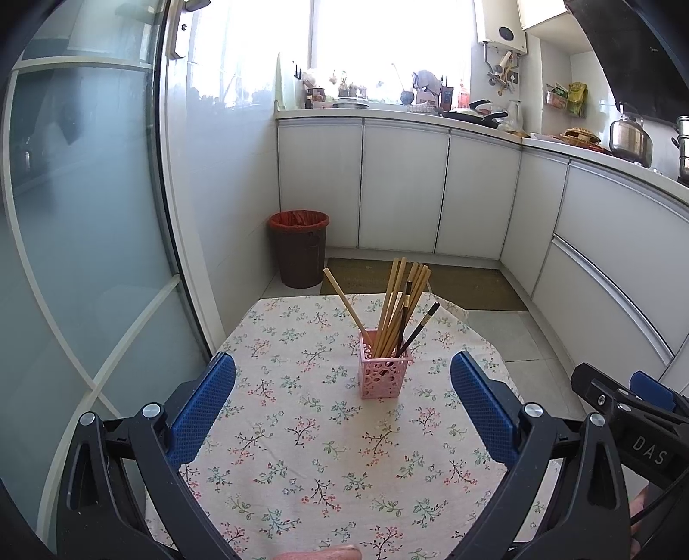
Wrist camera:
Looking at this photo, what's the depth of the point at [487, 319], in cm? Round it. 102 centimeters.
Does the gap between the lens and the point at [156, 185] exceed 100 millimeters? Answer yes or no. Yes.
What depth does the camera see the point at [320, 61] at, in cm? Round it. 136 centimeters.
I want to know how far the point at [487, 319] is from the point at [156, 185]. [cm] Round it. 119 centimeters.
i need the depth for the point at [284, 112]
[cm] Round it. 101 centimeters.
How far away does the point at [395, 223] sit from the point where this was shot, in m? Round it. 1.28 meters.
